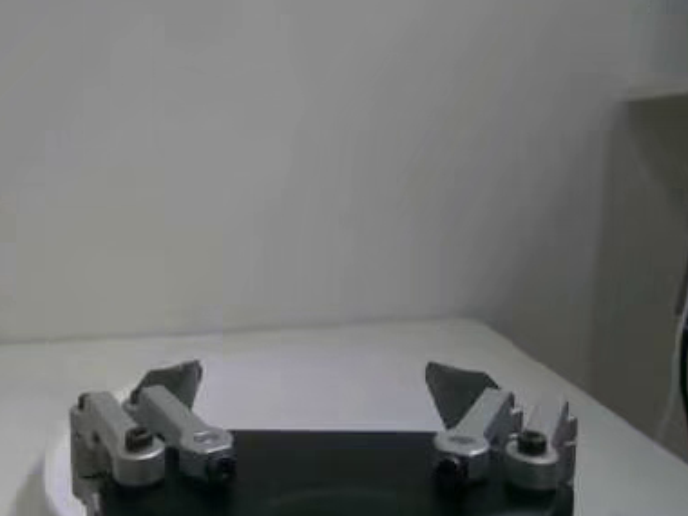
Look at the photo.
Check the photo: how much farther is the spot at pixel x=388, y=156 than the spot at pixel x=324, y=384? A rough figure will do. Roughly 17 cm.
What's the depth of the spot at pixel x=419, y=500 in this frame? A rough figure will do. Roughly 14 cm.
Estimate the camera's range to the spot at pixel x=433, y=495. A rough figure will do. Roughly 14 cm.
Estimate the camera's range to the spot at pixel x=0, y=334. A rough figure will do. Roughly 68 cm.
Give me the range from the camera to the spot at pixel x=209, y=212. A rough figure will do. Roughly 70 cm.
